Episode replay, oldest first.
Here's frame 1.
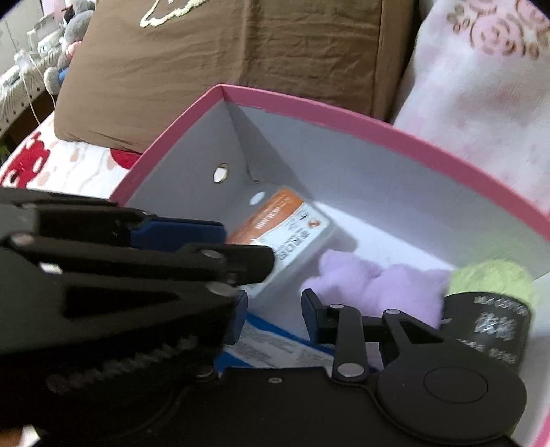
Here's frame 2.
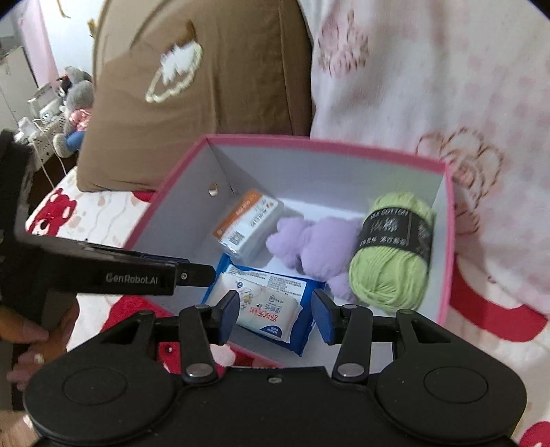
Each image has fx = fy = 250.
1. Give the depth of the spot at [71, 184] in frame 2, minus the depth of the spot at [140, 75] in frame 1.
38.0 centimetres.
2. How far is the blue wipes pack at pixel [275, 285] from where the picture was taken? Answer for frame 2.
~26.5 centimetres.
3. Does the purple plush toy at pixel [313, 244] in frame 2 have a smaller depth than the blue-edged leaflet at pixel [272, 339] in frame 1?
No.
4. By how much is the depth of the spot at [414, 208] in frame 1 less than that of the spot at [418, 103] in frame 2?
3.5 centimetres.
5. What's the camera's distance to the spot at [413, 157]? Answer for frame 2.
~20.4 centimetres.
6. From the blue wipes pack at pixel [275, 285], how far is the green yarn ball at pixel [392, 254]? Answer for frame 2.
~12.4 centimetres.
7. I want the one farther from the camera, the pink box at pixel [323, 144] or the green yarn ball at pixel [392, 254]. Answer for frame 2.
The pink box.
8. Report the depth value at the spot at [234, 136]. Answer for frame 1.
~19.5 centimetres.
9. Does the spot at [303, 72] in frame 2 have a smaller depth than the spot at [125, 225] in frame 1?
No.
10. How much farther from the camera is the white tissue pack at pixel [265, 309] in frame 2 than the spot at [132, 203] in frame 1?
9.1 centimetres.
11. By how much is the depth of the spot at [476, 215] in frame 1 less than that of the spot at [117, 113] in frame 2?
28.6 centimetres.
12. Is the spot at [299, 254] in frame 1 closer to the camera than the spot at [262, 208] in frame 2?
Yes.
